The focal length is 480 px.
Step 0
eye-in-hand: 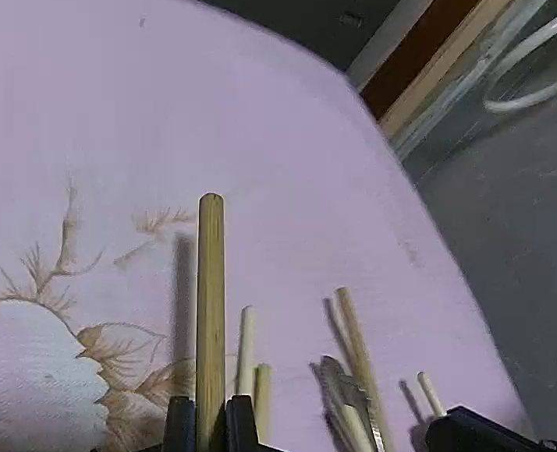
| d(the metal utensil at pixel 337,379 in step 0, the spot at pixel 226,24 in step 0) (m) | 0.261 |
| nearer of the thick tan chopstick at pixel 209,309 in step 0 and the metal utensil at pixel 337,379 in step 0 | thick tan chopstick |
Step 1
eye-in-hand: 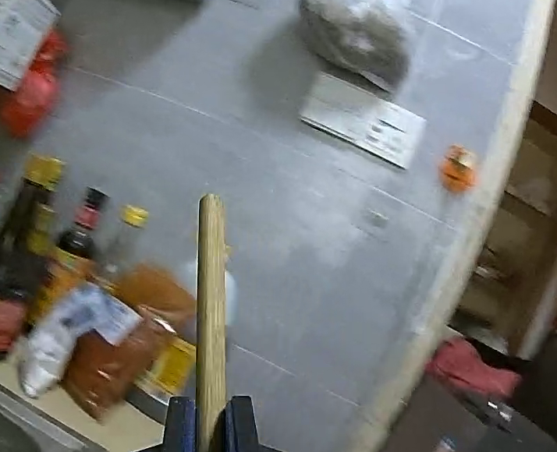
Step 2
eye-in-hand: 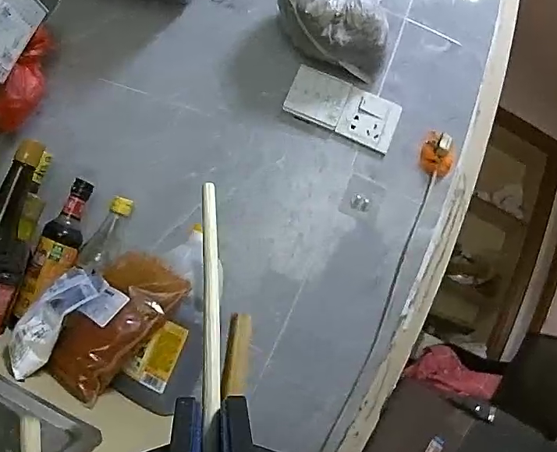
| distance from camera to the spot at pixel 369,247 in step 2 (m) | 0.699 |
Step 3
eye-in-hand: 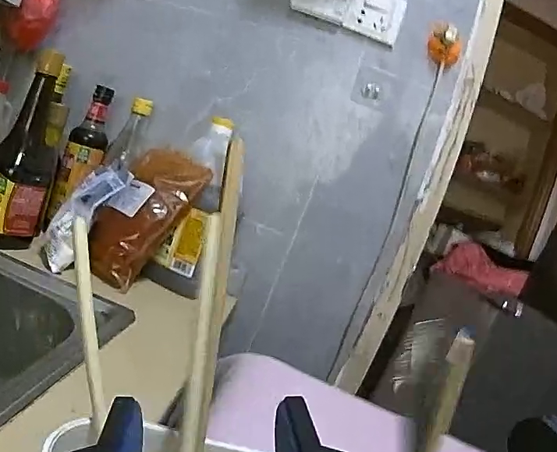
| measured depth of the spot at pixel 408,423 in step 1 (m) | 1.360 |
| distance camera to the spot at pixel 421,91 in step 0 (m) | 0.848 |
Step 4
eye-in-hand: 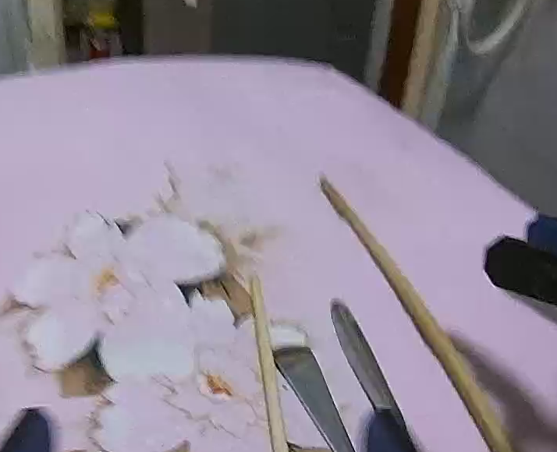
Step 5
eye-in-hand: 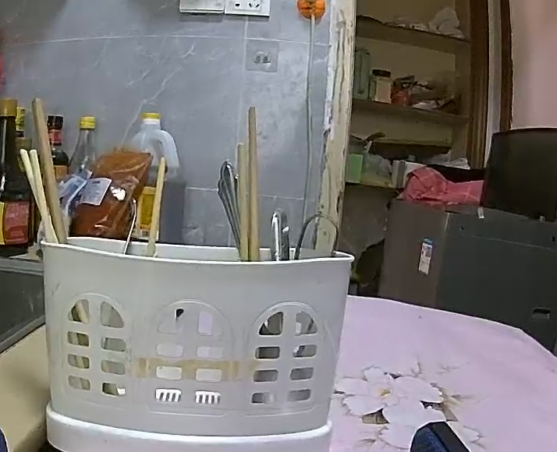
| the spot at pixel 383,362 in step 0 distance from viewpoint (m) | 0.206 |
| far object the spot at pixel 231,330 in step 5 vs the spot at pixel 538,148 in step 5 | spot at pixel 538,148 in step 5 |
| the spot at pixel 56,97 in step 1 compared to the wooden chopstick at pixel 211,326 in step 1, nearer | wooden chopstick at pixel 211,326 in step 1 |
